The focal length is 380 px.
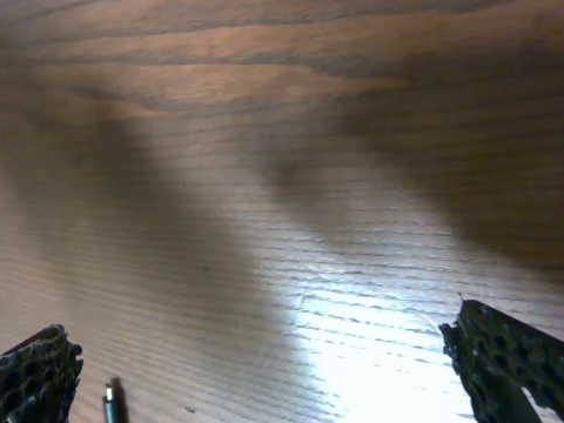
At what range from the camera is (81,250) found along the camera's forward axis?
7.94 inches

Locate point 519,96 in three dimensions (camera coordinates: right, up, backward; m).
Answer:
(0.070, 0.034, -0.118)

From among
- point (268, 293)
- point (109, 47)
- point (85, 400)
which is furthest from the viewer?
point (85, 400)

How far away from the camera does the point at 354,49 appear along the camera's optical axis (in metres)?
0.136

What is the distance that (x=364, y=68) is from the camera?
135 millimetres

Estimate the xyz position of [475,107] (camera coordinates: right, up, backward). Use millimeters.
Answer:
(60, 32, -123)

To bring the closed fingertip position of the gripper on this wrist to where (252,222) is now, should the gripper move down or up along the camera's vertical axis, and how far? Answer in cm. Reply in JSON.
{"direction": "up", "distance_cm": 3.0}

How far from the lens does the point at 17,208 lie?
0.223 meters

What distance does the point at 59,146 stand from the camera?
202 millimetres

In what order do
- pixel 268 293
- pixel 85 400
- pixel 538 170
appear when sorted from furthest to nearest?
pixel 85 400, pixel 268 293, pixel 538 170

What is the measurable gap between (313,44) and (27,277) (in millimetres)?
215

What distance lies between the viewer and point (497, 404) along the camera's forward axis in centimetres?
7.4

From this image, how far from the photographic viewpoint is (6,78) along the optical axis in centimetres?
21.7

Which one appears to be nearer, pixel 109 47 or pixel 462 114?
pixel 462 114

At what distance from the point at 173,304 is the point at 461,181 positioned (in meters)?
0.132

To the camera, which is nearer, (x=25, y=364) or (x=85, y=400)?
(x=25, y=364)

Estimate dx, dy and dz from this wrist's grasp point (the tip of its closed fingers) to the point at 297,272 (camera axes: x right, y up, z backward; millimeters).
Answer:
(14, 11, -57)

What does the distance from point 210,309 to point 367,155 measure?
95 mm

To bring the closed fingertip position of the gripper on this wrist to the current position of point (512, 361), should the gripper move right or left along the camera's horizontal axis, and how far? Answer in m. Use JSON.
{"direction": "right", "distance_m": 0.052}

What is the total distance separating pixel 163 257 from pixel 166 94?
0.250 ft

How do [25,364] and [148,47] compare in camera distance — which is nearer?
[25,364]

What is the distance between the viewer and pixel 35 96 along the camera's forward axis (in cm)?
20.7

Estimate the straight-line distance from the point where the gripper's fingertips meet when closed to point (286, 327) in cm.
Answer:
6.3

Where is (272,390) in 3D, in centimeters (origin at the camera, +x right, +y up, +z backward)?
(-0.5, -7.6, -16.1)

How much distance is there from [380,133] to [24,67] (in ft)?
0.680

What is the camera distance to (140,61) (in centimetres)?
17.4

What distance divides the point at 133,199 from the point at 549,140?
16.6 centimetres
